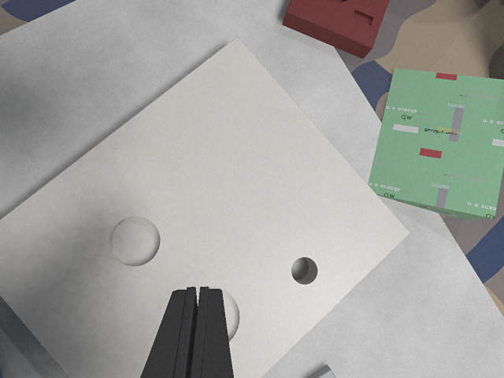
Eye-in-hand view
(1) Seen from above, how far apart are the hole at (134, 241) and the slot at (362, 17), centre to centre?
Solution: 0.204 meters
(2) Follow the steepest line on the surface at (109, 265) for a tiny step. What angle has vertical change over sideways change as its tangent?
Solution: 0 deg
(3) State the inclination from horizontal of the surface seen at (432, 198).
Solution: 22 deg
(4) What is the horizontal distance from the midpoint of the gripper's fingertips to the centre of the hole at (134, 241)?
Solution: 0.043 meters
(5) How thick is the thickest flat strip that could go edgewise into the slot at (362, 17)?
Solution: 0.007 meters
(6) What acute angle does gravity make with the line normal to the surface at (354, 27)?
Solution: 0 deg
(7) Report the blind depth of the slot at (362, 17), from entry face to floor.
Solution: 0.003 meters
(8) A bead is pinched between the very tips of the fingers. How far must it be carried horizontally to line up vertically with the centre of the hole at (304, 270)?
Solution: 0.057 meters
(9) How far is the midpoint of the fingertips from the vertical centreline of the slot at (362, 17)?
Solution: 0.189 meters
